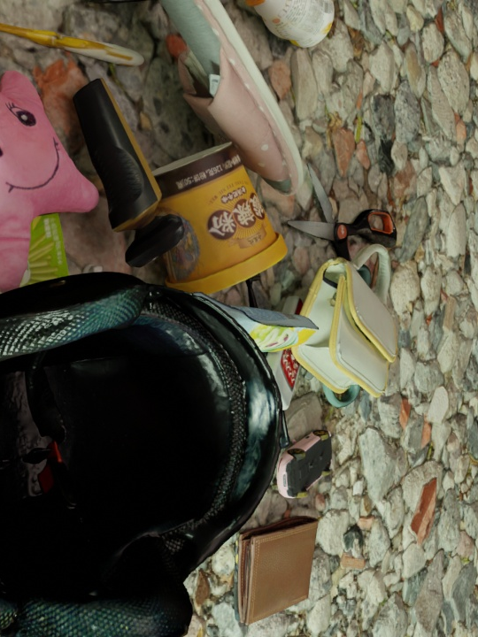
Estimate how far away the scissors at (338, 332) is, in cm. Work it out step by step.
Edge pixels: (328, 259), (352, 402)
Actual span across the view ≈ 17.5 cm
Span in the image = √((352 - 328)² + (402 - 259)²) = 145 px
Focal length ≈ 810 px
Depth = focal length · actual span / span in the image = 810 · 17.5 / 145 = 97.8 cm
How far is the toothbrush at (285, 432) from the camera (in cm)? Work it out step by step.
Edge pixels: (248, 278), (285, 447)
Actual span across the view ≈ 18.8 cm
Span in the image = √((285 - 248)² + (447 - 278)²) = 173 px
Depth = focal length · actual span / span in the image = 810 · 18.8 / 173 = 88.0 cm
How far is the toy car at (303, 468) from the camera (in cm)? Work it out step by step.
Edge pixels: (277, 489), (330, 438)
Actual span across the view ≈ 8.6 cm
Span in the image = √((330 - 277)² + (489 - 438)²) = 74 px
Depth = focal length · actual span / span in the image = 810 · 8.6 / 74 = 94.1 cm
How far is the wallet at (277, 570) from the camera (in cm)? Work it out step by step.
Edge pixels: (316, 519), (242, 623)
Actual span across the view ≈ 14.5 cm
Span in the image = √((316 - 242)² + (623 - 519)²) = 128 px
Depth = focal length · actual span / span in the image = 810 · 14.5 / 128 = 91.8 cm
